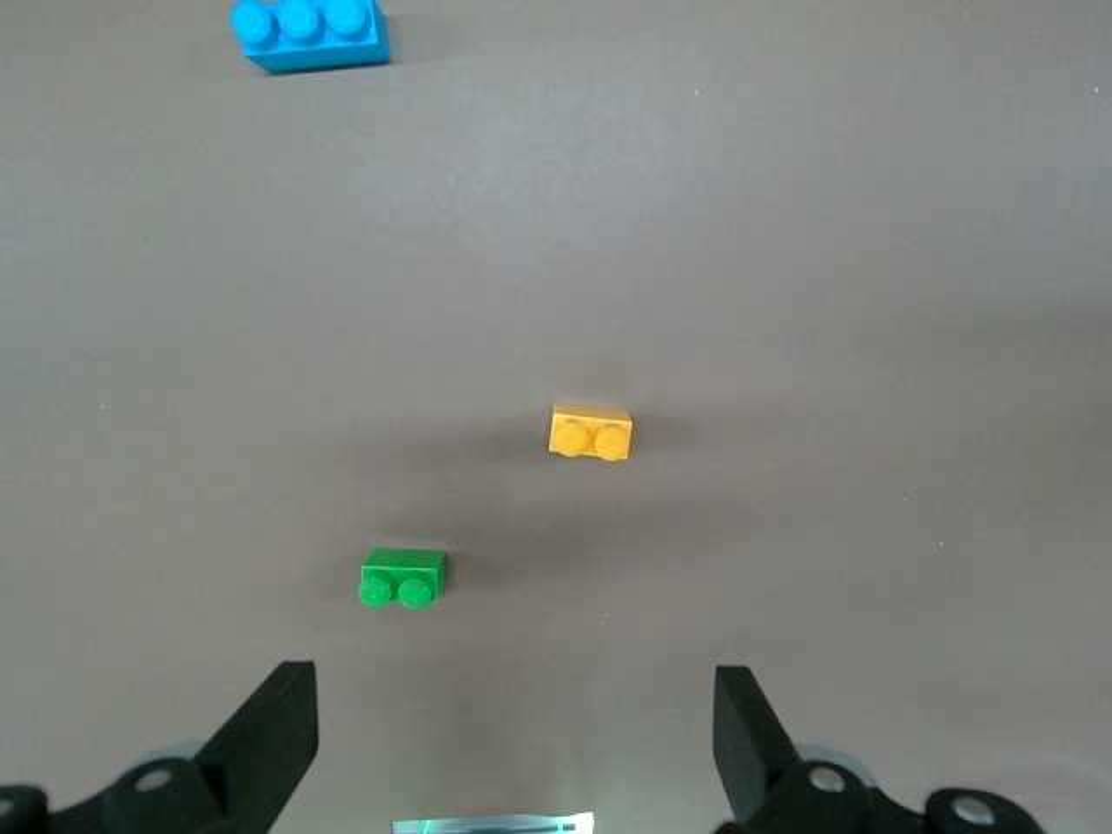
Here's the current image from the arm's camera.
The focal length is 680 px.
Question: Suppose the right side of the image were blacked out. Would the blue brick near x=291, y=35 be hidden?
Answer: no

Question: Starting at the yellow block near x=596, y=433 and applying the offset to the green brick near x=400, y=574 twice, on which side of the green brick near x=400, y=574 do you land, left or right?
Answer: left

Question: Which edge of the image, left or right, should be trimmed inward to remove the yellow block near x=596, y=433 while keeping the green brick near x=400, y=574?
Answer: right

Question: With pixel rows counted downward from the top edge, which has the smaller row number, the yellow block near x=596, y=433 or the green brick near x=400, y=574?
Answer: the yellow block

